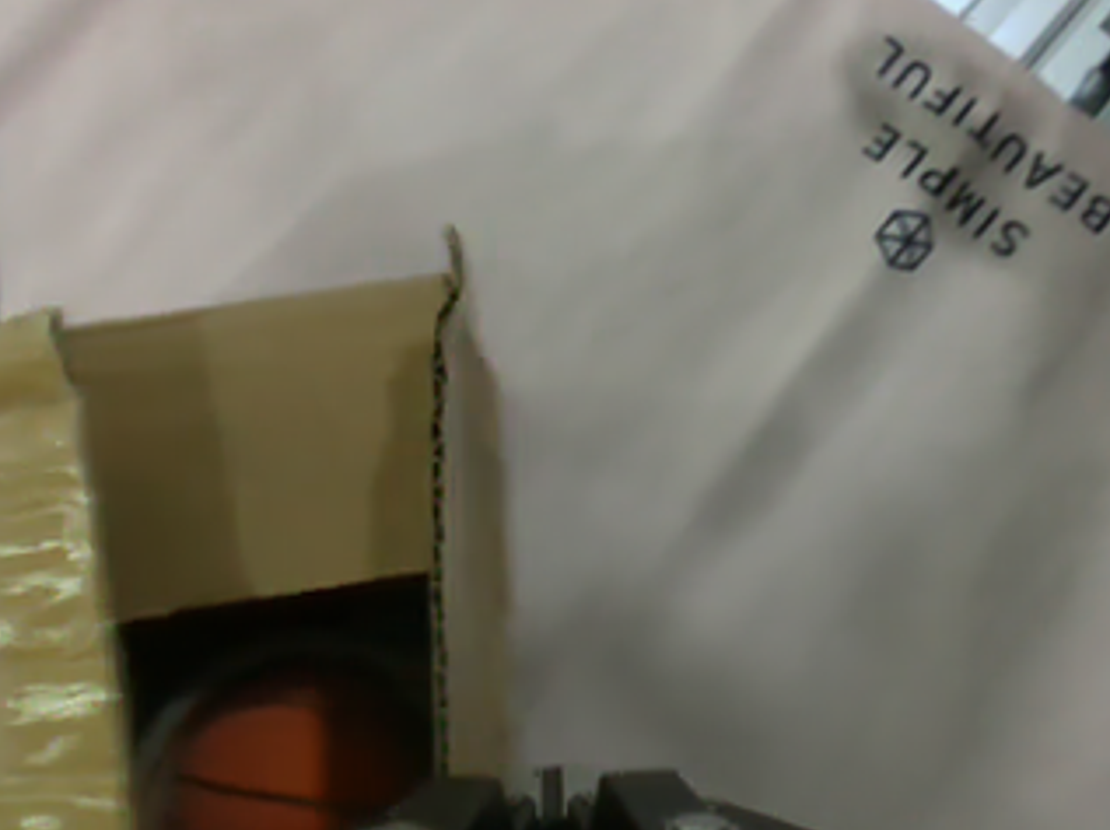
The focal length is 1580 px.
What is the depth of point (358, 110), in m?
0.451
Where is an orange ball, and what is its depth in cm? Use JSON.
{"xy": [299, 751], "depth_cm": 37.0}
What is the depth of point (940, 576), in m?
0.441
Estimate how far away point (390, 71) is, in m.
0.453
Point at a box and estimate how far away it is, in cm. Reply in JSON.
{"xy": [229, 464], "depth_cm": 30.3}
